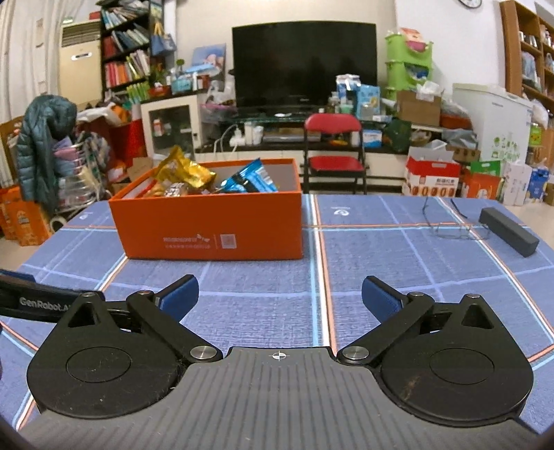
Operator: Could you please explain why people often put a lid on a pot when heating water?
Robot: A lid keeps the heat in, so the water boils sooner and less energy is used.
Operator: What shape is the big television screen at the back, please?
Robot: Rectangular
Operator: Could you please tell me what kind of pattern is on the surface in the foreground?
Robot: Light with blue stripes
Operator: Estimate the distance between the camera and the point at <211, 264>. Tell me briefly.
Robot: About 361 mm.
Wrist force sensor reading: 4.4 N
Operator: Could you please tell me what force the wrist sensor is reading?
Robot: The wrist force sensor is reading 4.4 N.
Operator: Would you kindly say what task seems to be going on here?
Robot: The gripper seems to be about to pick up or sort the packets in the open container.
